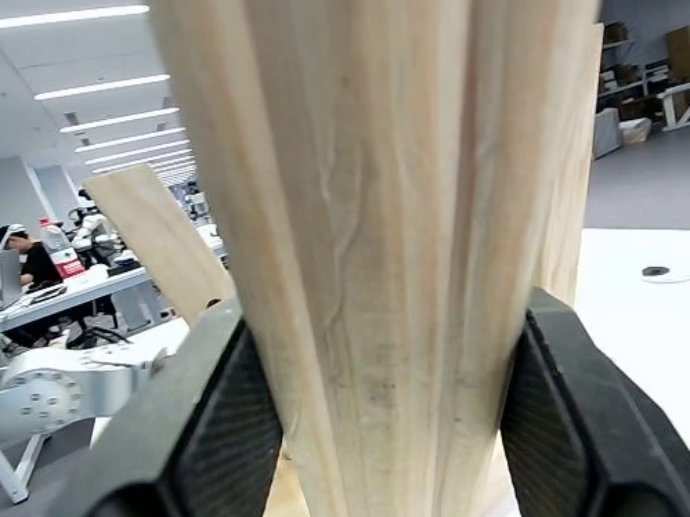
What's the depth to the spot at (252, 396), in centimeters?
6.7 centimeters.
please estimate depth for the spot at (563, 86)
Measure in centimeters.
5.0 centimeters.
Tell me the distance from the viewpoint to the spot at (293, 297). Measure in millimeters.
62 millimeters.
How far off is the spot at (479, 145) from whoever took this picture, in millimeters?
52 millimeters.
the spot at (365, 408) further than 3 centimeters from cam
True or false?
True.
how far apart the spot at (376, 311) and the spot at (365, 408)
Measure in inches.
0.8 inches.
